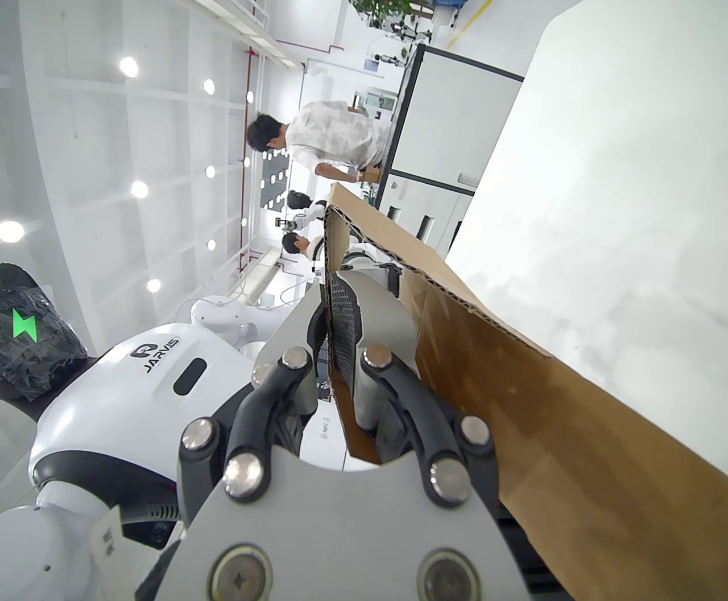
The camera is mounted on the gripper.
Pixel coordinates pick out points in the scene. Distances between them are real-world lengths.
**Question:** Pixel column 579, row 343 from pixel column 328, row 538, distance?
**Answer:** roughly 0.37 m

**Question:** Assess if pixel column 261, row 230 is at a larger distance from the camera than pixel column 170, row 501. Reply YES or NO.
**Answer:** YES

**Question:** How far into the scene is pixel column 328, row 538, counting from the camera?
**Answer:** That's 0.05 m.

